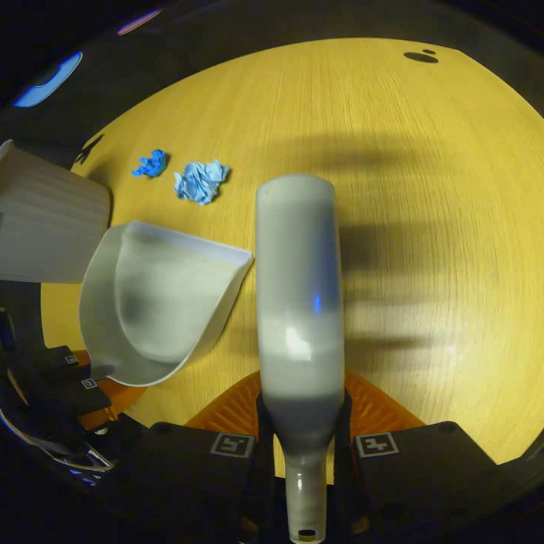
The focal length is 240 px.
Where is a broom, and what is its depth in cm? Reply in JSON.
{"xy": [300, 295], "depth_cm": 9.0}
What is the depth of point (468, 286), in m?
0.151
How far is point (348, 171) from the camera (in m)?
0.189
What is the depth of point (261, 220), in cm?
9.6
